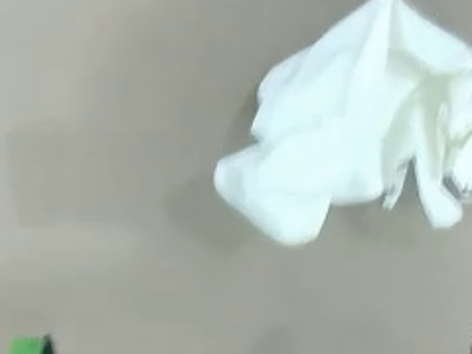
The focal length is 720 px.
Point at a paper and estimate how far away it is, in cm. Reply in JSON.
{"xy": [378, 103], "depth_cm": 17.5}
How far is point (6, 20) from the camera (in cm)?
17.9
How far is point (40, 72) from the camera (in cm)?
18.5
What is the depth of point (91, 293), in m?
0.215
